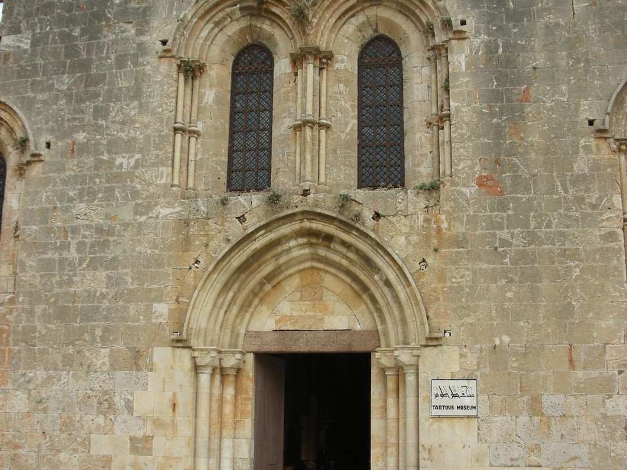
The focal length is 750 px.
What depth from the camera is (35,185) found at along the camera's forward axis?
11.6 m

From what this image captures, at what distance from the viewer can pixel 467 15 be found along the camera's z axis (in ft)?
35.7

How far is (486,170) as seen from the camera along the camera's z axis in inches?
406

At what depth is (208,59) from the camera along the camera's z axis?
11837 mm

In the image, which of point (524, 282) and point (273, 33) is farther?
point (273, 33)

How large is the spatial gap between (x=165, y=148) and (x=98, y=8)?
2.74 m

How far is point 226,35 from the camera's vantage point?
12.0 m

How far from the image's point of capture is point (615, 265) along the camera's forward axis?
31.7 ft

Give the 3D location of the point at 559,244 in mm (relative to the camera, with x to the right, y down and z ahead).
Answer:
(3238, 126, 9882)

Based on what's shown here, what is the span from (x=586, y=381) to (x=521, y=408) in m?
0.88

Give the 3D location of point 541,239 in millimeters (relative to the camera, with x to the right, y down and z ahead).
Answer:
(3012, 65, 9944)

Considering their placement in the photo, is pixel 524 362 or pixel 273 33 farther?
pixel 273 33

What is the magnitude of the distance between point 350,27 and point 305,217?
317cm

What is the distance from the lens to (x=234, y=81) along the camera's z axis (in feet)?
39.4

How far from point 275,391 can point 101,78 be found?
18.4 feet

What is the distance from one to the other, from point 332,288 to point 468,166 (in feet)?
8.56

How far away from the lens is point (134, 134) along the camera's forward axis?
11.5m

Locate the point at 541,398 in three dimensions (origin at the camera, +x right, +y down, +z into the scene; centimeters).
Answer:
(289, 207, 951)

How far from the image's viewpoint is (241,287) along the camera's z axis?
10899mm

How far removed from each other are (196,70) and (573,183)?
5841 millimetres
